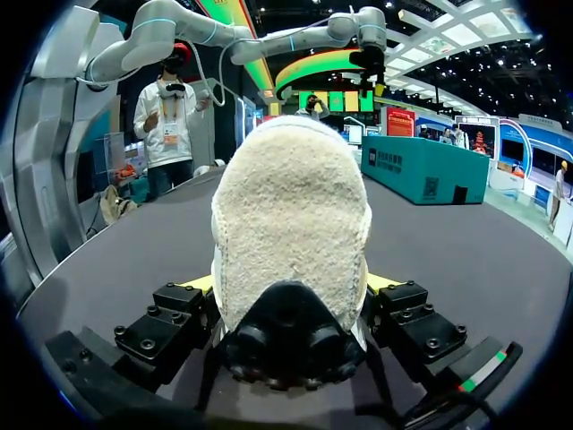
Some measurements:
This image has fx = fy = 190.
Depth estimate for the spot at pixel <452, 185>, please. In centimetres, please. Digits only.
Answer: 31.7
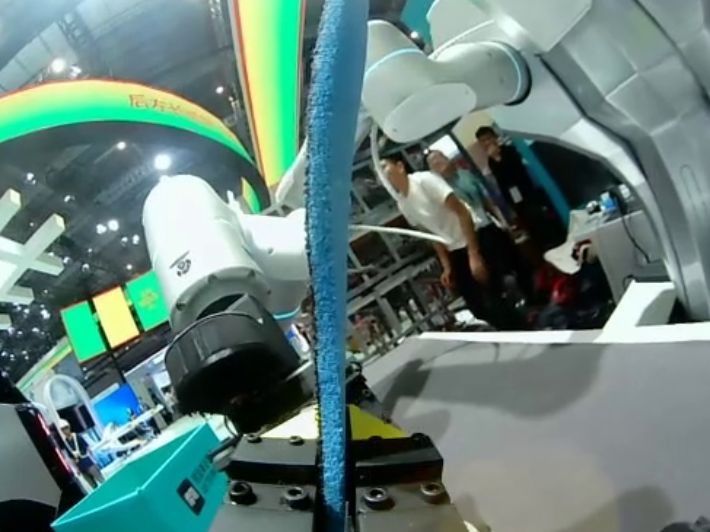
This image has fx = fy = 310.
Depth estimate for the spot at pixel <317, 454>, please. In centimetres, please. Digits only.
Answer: 7.4
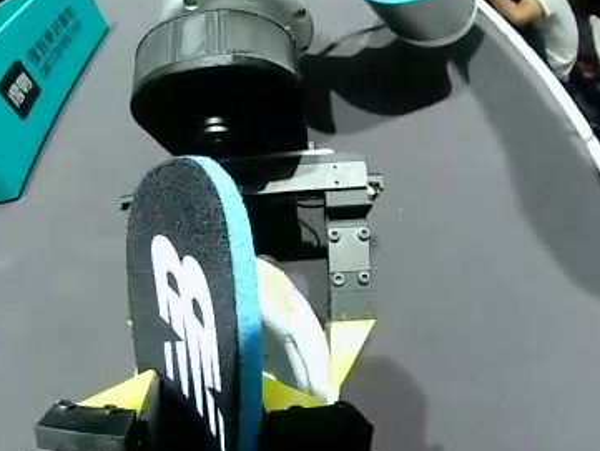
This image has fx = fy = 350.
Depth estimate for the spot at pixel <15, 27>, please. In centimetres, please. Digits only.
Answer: 24.9
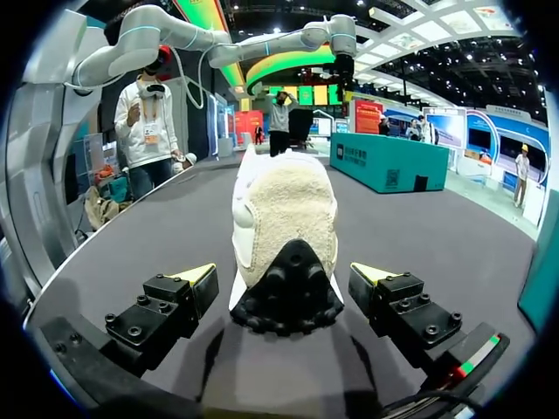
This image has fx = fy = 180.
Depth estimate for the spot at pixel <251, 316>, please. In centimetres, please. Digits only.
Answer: 11.4
